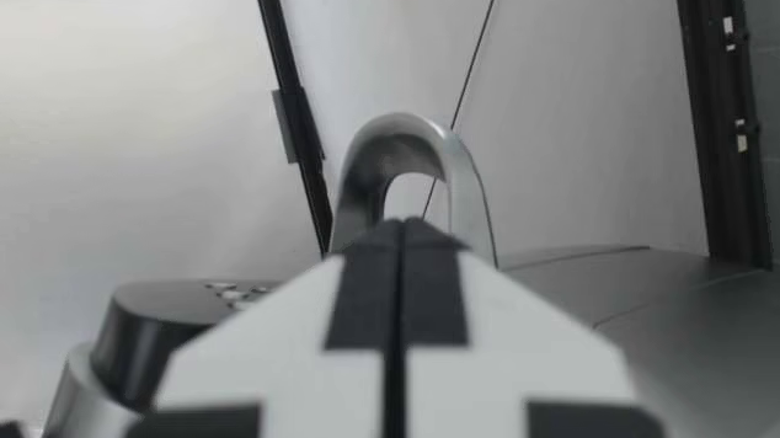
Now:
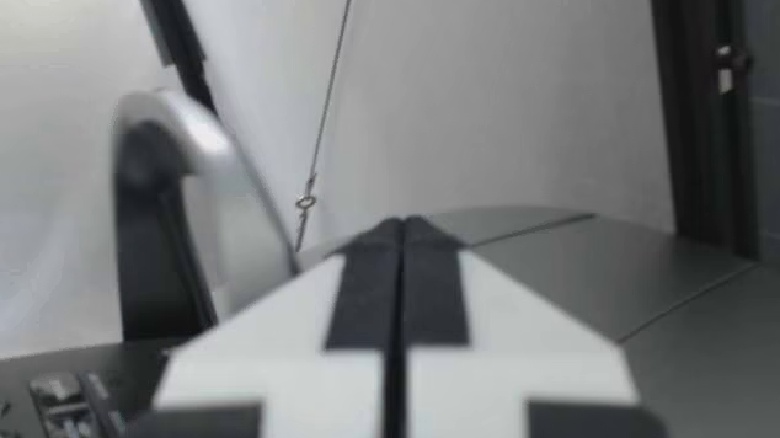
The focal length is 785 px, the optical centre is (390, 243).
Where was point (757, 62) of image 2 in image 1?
[763, 129]
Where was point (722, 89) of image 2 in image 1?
[740, 149]
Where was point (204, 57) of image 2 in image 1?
[324, 156]
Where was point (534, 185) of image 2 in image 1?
[603, 243]
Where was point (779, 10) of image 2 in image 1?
[777, 94]
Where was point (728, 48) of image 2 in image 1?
[743, 120]
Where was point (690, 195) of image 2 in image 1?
[719, 227]
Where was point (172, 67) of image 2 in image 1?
[296, 164]
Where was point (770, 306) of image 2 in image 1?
[771, 288]
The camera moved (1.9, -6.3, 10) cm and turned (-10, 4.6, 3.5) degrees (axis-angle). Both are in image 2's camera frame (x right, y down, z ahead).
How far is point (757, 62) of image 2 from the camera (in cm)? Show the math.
Match in image 1: (763, 129)
Lens distortion: small
Corrected for the turn = (763, 129) rotated by (10, -4.6, -3.5) degrees = (691, -31)
Disparity in y = -31 - 62 = -93 px
Pixels from centre = -31 - 243 = -274 px
Depth = (focal length * move down - pixels from centre * move ahead) / disparity = (785 * (-6.3) - (-274) * 10) / (-93) = (-4945.5 - (-2740)) / (-93) = -2205.5 / (-93) = 23.7 cm
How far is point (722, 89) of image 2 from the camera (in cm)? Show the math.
Match in image 1: (740, 149)
Lens distortion: small
Corrected for the turn = (740, 149) rotated by (10, -4.6, -3.5) degrees = (668, -9)
Disparity in y = -9 - 89 = -98 px
Pixels from centre = -9 - 243 = -252 px
Depth = (focal length * move down - pixels from centre * move ahead) / disparity = (785 * (-6.3) - (-252) * 10) / (-98) = (-4945.5 - (-2520)) / (-98) = -2425.5 / (-98) = 24.8 cm
